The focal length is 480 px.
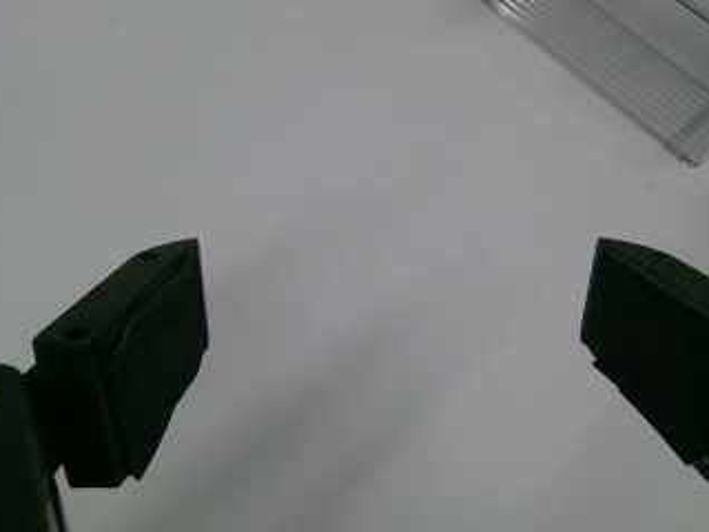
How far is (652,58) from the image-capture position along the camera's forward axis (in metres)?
0.36

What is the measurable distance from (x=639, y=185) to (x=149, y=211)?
0.28m

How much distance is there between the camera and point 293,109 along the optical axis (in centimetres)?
26.5

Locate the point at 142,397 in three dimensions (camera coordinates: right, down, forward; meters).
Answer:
(-0.033, 0.020, 0.075)

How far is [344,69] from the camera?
289mm

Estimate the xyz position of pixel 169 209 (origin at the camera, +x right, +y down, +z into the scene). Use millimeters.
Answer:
(-84, -26, 220)

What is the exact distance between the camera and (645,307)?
0.08m

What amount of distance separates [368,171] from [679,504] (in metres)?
0.21

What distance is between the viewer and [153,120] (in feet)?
0.79

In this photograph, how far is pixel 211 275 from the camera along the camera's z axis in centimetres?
20.8

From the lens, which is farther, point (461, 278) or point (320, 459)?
point (461, 278)

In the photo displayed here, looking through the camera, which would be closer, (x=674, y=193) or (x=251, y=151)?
(x=251, y=151)

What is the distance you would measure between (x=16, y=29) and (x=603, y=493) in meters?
0.36

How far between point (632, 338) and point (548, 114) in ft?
0.85

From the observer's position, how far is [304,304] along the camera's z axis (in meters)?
0.21

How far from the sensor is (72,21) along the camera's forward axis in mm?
263

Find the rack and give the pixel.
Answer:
(672,76)

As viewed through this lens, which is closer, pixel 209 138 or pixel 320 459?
pixel 320 459
